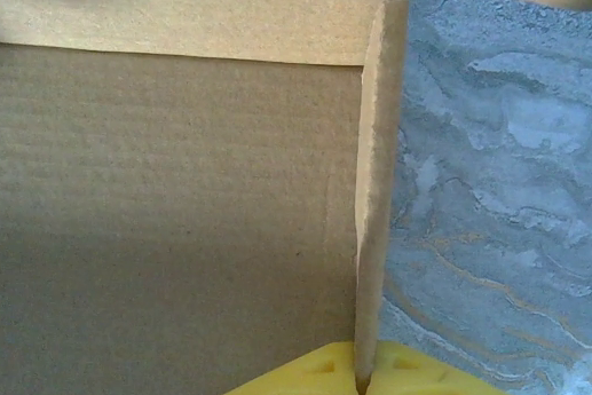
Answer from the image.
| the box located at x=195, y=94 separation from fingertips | 0.08 m |
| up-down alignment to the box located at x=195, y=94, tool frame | up by 0.05 m |
